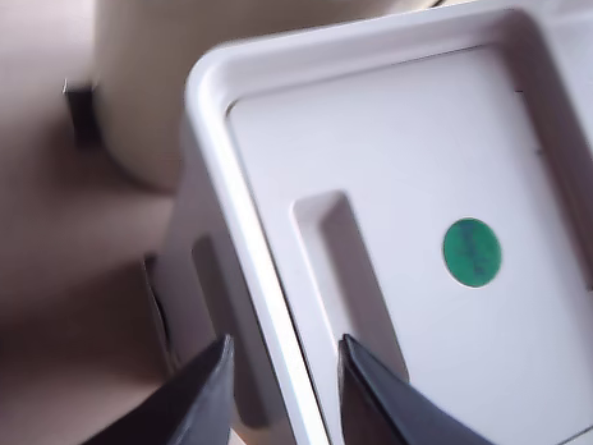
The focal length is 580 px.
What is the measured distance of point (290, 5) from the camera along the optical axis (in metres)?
0.38

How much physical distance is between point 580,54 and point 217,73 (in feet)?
0.78

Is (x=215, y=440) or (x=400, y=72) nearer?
(x=215, y=440)

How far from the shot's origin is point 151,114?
587 millimetres

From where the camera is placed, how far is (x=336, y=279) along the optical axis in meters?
0.29

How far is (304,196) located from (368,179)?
0.04 m

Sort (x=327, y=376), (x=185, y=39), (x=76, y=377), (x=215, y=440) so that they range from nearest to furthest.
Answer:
1. (x=215, y=440)
2. (x=327, y=376)
3. (x=185, y=39)
4. (x=76, y=377)

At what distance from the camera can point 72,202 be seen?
2.868ft

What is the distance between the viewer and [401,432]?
3.46 inches

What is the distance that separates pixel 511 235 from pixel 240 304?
0.16m

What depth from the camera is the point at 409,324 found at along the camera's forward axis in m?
0.29

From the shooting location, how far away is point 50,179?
86.7 centimetres

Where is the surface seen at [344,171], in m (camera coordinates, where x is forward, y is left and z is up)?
(0.302, -0.025, 0.026)

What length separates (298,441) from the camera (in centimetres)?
24.8

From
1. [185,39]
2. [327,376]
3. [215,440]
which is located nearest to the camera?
[215,440]

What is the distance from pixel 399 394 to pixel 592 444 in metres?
0.26

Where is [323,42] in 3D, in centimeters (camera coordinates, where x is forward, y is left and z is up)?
(30.3, -1.4, 9.3)

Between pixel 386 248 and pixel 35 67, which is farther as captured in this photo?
pixel 35 67

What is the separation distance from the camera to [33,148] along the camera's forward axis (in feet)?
2.83

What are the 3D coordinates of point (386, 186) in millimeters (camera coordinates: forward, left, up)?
(308, -47, 19)

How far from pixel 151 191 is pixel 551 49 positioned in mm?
683

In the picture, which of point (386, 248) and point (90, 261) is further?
point (90, 261)

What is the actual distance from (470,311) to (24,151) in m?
0.76
